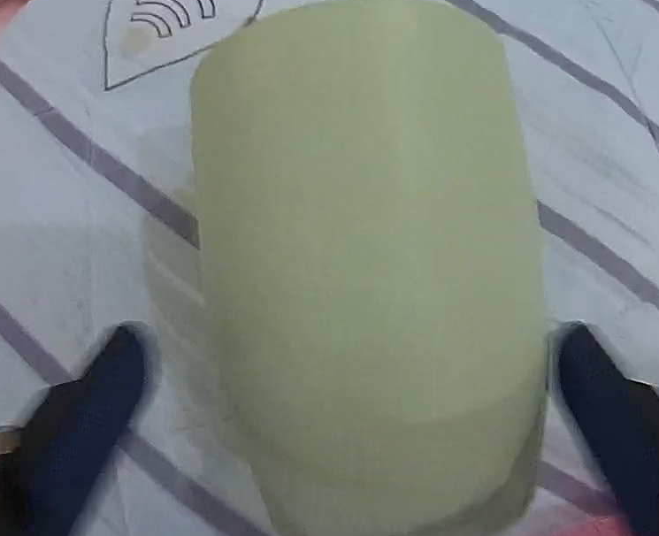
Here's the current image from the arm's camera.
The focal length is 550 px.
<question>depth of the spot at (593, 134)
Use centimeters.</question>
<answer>17.2 centimeters</answer>
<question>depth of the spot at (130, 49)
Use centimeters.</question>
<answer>17.3 centimeters</answer>
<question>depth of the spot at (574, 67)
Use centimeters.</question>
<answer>17.9 centimeters</answer>
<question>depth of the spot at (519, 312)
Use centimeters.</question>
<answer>9.7 centimeters</answer>
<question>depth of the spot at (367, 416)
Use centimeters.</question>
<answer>8.8 centimeters</answer>
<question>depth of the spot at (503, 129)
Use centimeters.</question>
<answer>10.2 centimeters</answer>
